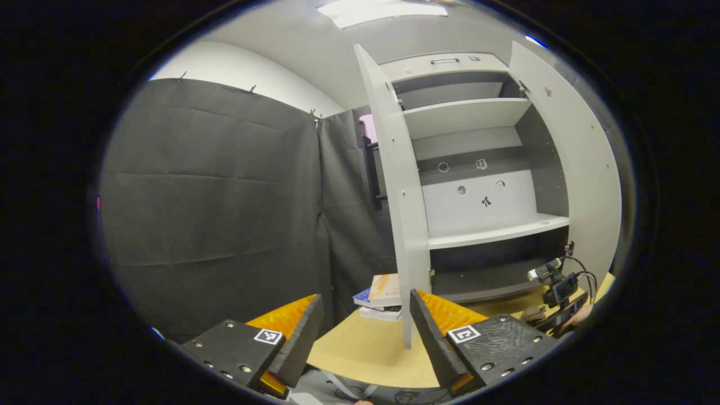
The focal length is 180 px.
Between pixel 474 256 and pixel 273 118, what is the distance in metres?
1.474

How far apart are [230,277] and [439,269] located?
3.136 ft

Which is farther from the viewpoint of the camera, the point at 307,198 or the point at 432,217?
the point at 307,198

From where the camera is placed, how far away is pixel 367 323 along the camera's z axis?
57.7cm

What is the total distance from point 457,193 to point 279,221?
3.022 feet

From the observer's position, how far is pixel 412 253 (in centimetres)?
27.5

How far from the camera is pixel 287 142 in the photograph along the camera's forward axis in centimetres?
110.5

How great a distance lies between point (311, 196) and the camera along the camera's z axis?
1218 mm

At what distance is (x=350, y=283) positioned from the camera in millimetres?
1201

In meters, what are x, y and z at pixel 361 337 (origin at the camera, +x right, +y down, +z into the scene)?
(0.005, 0.539, 0.477)

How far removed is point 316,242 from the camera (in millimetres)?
1166

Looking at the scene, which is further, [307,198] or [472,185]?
[307,198]

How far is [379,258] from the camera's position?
3.704 ft

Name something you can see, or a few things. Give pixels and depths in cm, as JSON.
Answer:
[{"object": "cabinet", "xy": [478, 169], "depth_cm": 60.2}]

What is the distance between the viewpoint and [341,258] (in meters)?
1.223

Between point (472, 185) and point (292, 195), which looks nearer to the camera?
point (472, 185)

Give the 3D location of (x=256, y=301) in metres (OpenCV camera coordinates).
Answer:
(-0.545, 0.575, 0.695)

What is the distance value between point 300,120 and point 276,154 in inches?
19.41
